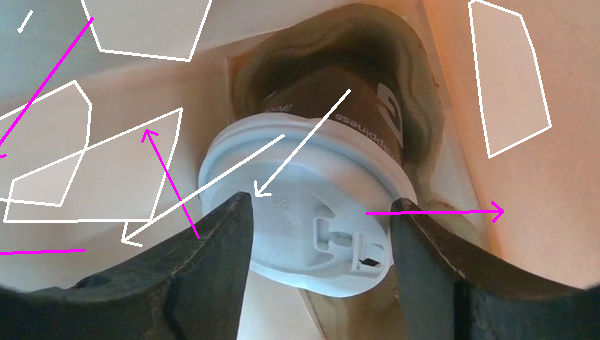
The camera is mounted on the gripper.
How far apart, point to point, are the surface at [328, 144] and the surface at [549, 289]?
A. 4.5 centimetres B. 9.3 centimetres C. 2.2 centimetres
B
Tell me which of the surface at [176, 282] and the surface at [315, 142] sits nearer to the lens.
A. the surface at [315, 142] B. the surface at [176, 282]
B
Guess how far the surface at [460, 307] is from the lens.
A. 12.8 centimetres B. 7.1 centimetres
B
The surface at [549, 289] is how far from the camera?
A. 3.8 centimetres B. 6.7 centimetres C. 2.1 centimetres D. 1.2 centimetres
B
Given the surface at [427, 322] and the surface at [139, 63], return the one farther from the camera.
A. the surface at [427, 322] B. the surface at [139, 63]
B
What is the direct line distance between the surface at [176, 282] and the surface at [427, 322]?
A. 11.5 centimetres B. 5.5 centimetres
B
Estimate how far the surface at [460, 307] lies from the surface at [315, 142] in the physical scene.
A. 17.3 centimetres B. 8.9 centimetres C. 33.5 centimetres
B
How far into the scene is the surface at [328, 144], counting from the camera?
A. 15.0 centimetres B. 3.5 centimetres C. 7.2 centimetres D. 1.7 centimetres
A
